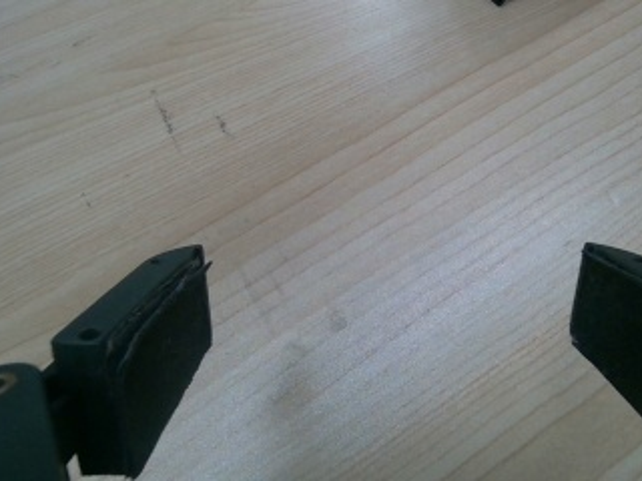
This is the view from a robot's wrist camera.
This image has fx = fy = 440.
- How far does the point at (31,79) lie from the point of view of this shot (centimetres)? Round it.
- Somewhere near 22 centimetres.
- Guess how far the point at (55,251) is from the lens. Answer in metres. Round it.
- Estimated at 0.18 metres.
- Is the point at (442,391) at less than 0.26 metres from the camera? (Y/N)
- Y
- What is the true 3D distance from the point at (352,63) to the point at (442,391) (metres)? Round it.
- It's about 0.15 metres.
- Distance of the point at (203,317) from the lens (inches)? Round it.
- The point at (203,317) sits about 4 inches away.
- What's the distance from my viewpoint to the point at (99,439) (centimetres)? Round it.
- 7 centimetres from the camera.
